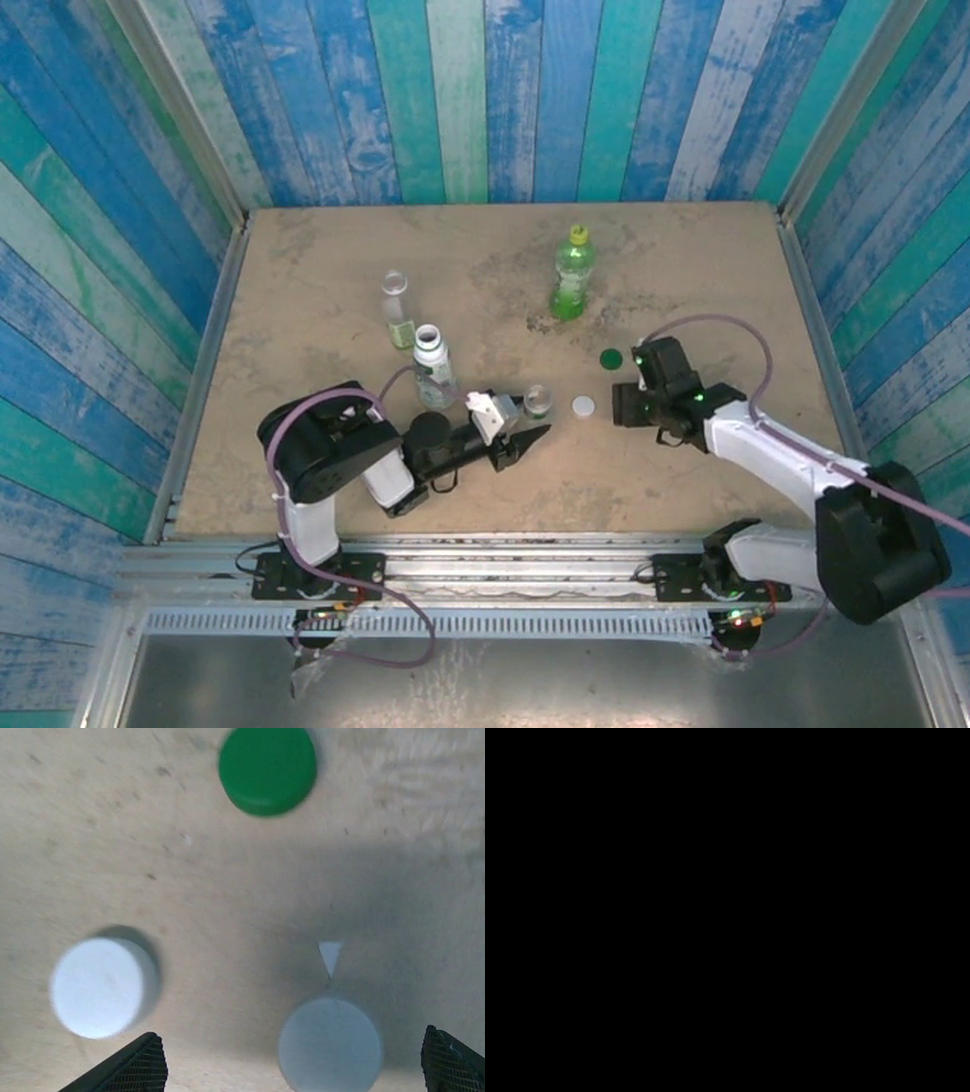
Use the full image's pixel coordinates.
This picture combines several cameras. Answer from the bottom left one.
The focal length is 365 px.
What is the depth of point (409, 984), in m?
0.140
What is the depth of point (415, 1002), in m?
0.139
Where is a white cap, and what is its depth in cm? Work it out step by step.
Pixel: (329, 1050)
Opposite edges: (289, 1019), (371, 1085)
Size in the image = √((371 - 289)² + (1085 - 1019)²) = 105 px
Real size ≈ 3.6 cm
Distance = focal length · real size / size in the image = 365 · 3.6 / 105 = 12.5 cm
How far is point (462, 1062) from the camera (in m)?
0.073
